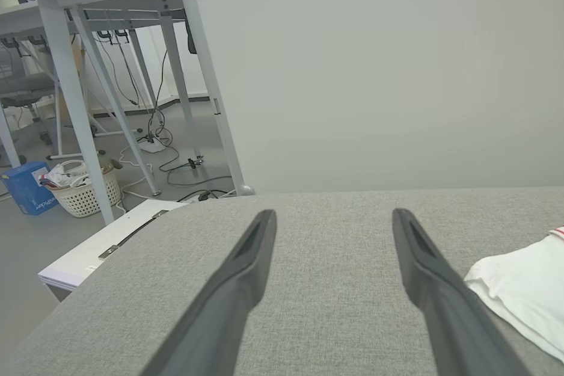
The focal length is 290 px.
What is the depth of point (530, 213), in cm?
31.9
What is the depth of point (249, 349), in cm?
21.5
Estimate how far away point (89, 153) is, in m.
0.875
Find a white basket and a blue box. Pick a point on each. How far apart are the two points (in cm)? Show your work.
White basket: pixel (77, 200), depth ~ 111.3 cm
Blue box: pixel (35, 198), depth ~ 118.3 cm
Difference in the image plane ~ 25.5 cm
Depth difference = 118.3 - 111.3 = 7.0 cm
Straight-line distance = sqrt(difference in the image plane**2 + depth difference**2) = sqrt(25.5**2 + 7.0**2) = 26.4 cm
